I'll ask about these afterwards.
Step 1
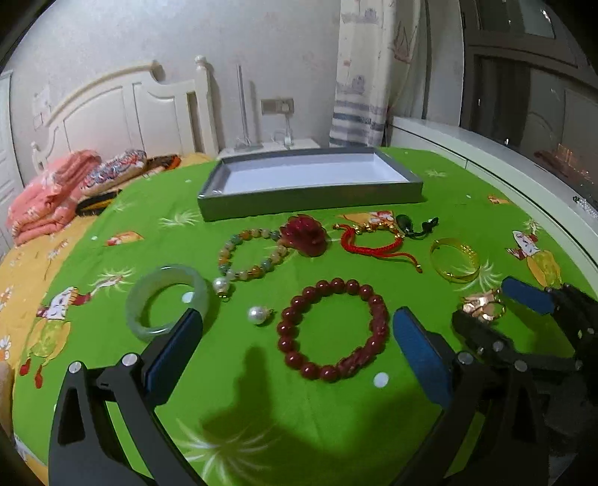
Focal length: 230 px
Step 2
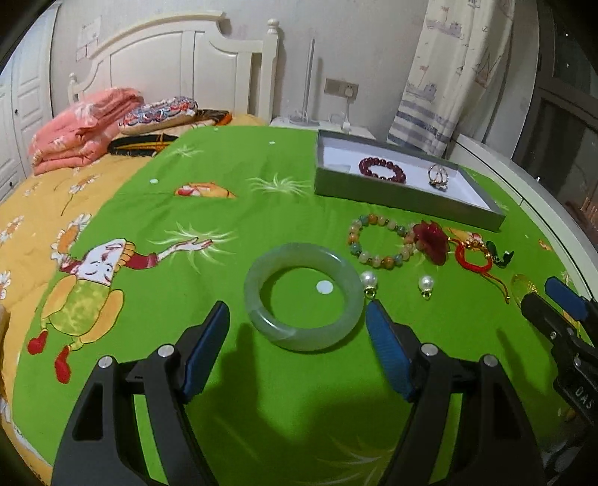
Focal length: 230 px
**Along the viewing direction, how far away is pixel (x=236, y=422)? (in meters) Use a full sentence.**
Measured from the camera, pixel (x=236, y=422) is 0.09 metres away.

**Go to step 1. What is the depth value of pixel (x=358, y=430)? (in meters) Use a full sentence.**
In camera coordinates, pixel (x=358, y=430) has a depth of 0.10 metres.

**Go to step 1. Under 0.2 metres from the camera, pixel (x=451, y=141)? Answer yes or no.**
no

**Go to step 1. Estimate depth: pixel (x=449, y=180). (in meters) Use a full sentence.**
Pixel (x=449, y=180) has a depth from the camera of 0.36 metres.

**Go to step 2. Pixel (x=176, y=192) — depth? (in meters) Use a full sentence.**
Measured from the camera, pixel (x=176, y=192) is 0.23 metres away.

